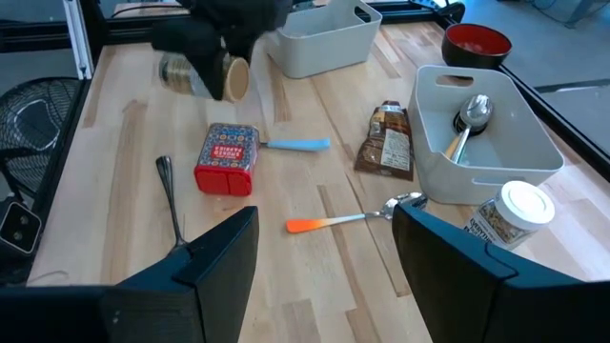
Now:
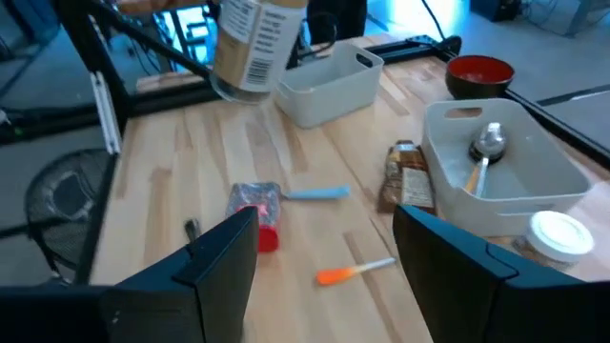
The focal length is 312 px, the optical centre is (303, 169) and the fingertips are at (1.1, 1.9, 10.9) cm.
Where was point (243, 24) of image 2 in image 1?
out of view
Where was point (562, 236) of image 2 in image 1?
[527, 205]
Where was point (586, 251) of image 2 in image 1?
[547, 221]
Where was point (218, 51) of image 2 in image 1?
out of view
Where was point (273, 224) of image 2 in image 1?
[247, 168]
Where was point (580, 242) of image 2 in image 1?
[542, 212]
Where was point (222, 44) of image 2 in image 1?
out of view
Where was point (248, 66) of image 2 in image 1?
out of view
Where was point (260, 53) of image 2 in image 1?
out of view
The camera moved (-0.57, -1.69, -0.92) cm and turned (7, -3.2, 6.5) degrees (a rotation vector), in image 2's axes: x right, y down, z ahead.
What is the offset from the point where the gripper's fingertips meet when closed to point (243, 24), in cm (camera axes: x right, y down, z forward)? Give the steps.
Same point in image 1: out of view, so can't triangulate
Estimated depth: about 21.7 cm
Right of the camera = (x - centre x) * depth / focal length = (243 - 303) * 21.7 / 312 = -4.2 cm
Down from the camera = (y - centre y) * depth / focal length = (24 - 169) * 21.7 / 312 = -10.1 cm
From the fingertips = (right, down, depth) - fingertips = (-4.2, -10.1, 21.7) - (1.1, 1.9, 10.9) = (-5.3, -12.0, 10.8) cm
Between the fingers? no
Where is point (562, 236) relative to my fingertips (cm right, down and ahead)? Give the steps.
Same point in image 1: (527, 205)
Lens distortion: small, but the point shifts too little to triangulate reliably
Estimated depth: about 25.9 cm
Right of the camera: about 21.9 cm
Down from the camera: about 5.7 cm
From the fingertips = (right, down, depth) - fingertips = (21.9, 5.7, 25.9) - (1.1, 1.9, 10.9) = (20.8, 3.8, 15.0) cm
Between the fingers? no
